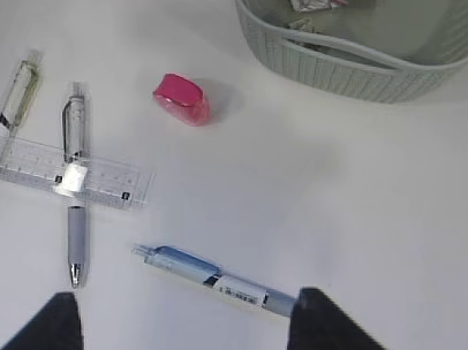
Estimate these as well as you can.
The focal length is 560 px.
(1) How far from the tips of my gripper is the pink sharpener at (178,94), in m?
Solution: 0.271 m
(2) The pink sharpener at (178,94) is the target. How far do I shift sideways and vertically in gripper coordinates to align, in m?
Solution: 0.003 m right; 0.026 m down
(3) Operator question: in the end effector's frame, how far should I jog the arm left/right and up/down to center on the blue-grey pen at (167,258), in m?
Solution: 0.005 m left; 0.126 m down
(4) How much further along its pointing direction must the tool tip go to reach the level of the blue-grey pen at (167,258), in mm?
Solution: 225 mm
